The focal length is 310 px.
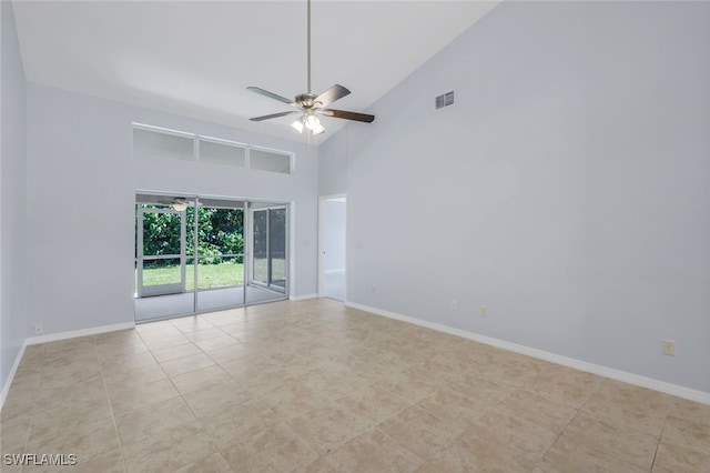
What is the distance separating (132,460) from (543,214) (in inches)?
177

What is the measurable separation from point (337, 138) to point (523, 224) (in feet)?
13.7

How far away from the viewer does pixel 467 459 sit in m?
2.10

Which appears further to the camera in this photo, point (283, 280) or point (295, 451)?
point (283, 280)

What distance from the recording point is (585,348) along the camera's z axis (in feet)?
11.4

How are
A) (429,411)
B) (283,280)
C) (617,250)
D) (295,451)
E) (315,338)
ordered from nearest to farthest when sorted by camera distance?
(295,451) → (429,411) → (617,250) → (315,338) → (283,280)

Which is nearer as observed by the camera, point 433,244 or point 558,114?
point 558,114

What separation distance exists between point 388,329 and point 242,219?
3.67m

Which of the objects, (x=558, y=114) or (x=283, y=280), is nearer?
(x=558, y=114)

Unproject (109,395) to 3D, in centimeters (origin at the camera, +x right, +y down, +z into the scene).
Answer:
(-229, 148, 289)

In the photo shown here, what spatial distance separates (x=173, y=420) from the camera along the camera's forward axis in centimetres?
251

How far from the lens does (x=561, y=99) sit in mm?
3619

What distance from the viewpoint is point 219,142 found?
5.84 m

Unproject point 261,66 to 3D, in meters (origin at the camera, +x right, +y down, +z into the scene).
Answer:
(-1.32, -2.40, 4.38)

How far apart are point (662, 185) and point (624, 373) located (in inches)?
76.4

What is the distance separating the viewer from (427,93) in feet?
16.4

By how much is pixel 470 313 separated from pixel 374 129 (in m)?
3.67

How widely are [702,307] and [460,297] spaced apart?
2.39 m

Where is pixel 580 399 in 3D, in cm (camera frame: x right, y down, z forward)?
(208, 150, 286)

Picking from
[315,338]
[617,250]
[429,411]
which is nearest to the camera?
[429,411]

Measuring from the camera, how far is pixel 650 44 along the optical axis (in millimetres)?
3064

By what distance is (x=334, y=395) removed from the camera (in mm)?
2896

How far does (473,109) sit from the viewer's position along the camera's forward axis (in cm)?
444
